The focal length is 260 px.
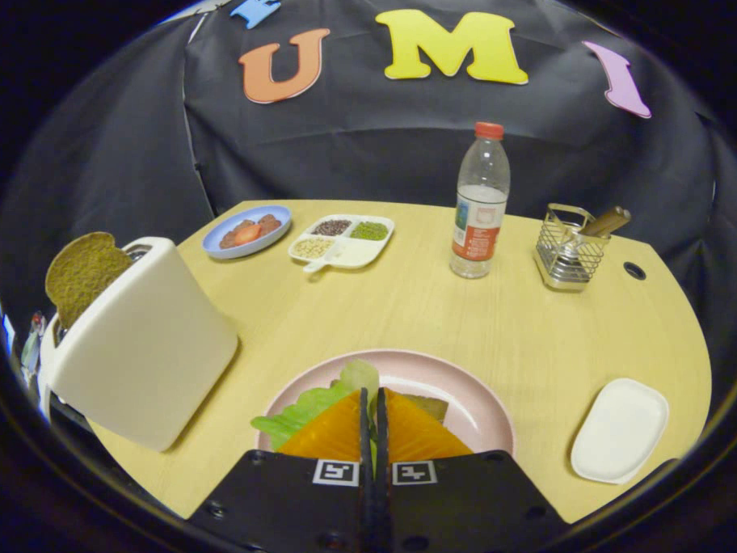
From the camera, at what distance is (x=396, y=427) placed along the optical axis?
0.096 m

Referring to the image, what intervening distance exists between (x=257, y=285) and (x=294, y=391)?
9.32 inches

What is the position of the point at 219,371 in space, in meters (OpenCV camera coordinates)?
(-0.169, 0.120, 0.237)

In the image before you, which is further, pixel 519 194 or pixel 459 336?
pixel 519 194

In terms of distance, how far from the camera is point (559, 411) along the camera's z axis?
0.165m

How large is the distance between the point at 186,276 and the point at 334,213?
0.421 meters

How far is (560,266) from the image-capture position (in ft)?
0.972

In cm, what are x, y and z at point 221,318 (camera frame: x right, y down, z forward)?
(-16.0, 5.2, 24.6)

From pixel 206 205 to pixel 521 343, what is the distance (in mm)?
1061

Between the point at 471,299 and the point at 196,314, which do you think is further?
the point at 471,299

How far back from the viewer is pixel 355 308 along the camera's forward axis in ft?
1.079

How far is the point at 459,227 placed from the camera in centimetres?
31.9

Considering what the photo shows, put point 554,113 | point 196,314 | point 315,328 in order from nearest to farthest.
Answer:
point 196,314, point 315,328, point 554,113

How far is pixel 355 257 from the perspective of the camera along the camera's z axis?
0.399 meters

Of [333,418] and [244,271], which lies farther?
[244,271]

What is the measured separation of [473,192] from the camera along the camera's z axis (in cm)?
27.3

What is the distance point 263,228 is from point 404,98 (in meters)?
0.502

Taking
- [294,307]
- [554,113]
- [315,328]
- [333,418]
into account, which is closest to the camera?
[333,418]

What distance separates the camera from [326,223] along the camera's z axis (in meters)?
0.499

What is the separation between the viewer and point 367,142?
0.607 m

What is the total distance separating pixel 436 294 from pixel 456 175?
0.441 meters

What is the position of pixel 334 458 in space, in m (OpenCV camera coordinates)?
(-0.014, 0.075, 0.070)

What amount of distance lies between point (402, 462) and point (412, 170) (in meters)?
0.690
